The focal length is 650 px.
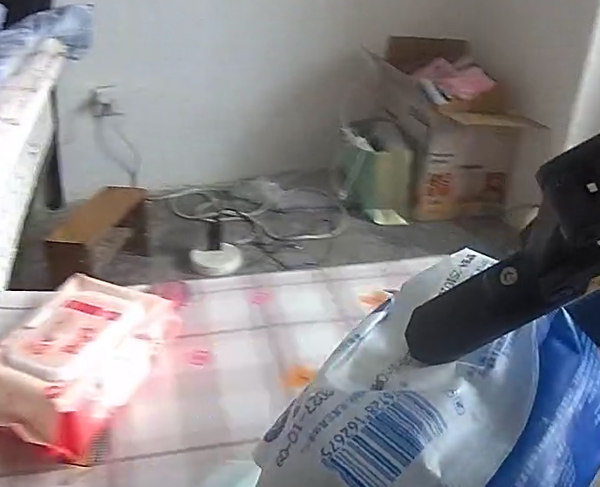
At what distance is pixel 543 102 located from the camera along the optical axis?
5.405 ft

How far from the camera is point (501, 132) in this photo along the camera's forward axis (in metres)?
1.739

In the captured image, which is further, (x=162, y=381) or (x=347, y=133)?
(x=347, y=133)

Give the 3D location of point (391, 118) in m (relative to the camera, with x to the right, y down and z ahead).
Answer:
(0.263, -0.385, 1.942)

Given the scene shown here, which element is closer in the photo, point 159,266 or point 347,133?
point 159,266

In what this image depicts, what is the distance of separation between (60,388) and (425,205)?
1476 millimetres

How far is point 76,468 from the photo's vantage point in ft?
1.450

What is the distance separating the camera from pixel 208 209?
1846 mm

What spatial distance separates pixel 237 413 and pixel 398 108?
1.532 m

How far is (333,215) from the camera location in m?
1.818

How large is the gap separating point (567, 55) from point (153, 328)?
139.9 cm

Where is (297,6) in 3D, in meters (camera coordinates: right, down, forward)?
(-0.035, -0.705, 1.847)

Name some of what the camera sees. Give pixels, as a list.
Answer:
- blue-and-white soft pack (442, 444)

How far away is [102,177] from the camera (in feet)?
6.360

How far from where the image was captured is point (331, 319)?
616 mm

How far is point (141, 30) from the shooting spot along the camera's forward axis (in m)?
1.777

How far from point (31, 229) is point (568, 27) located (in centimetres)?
151.4
